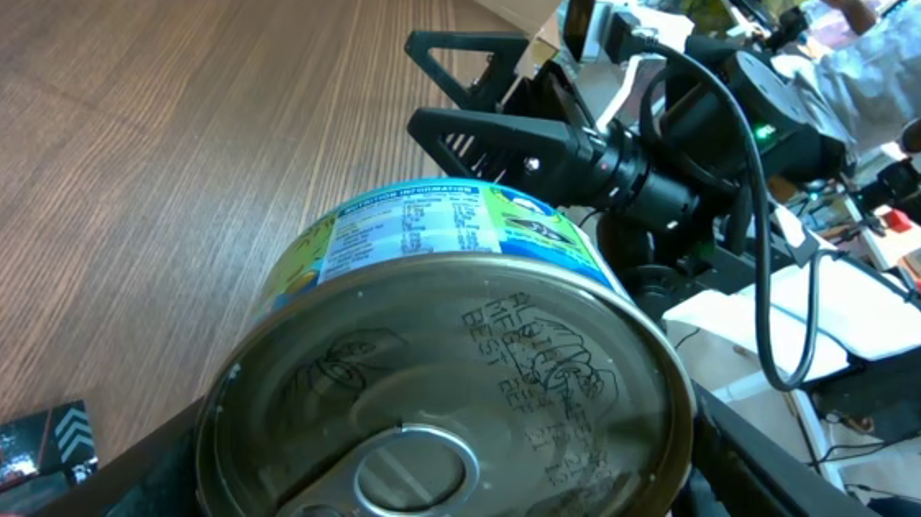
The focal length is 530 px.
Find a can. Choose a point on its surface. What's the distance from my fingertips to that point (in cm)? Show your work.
Where the fingertips would meet: pixel (450, 411), depth ≈ 9.5 cm
Can: pixel (449, 330), depth ≈ 7.3 cm
Forward = object depth - fingertip depth = 7.3 - 9.5 = -2.2 cm
Right of the fingertips ≈ 0.0 cm
Down from the fingertips ≈ -1.9 cm
Straight-line distance = √(forward² + right² + down²) = √((-2.2)² + 0.0² + (-1.9)²) = 2.9 cm
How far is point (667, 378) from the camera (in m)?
0.077
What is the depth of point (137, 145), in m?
0.388
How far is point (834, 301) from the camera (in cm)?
41.5
